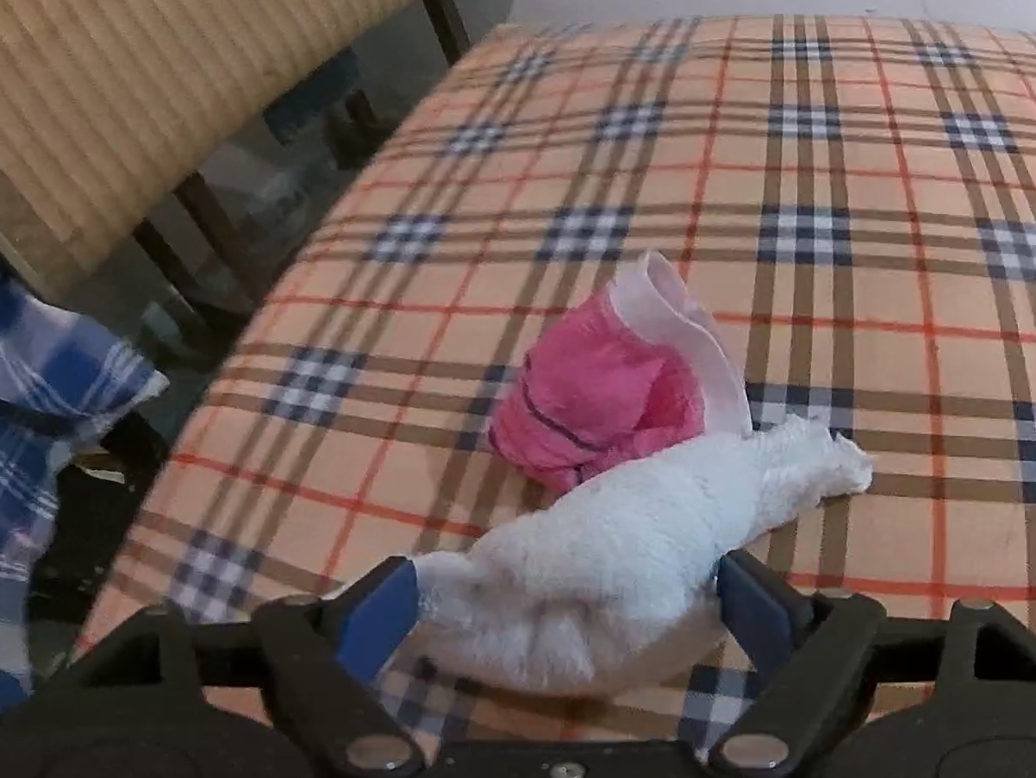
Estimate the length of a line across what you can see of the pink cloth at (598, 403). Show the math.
True span: about 7.5 cm
Edge pixels: (506, 460), (715, 332)
Apparent span = sqrt((715 - 506)^2 + (460 - 332)^2) = 245 px
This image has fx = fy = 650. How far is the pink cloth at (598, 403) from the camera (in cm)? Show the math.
Depth = focal length * true span / apparent span = 650 * 7.5 / 245 = 19.9 cm
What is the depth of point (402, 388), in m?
0.26
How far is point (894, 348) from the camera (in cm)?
20.8
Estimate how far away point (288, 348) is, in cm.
28.6
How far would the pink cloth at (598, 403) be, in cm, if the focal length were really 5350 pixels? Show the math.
Depth = focal length * true span / apparent span = 5350 * 7.5 / 245 = 163.8 cm
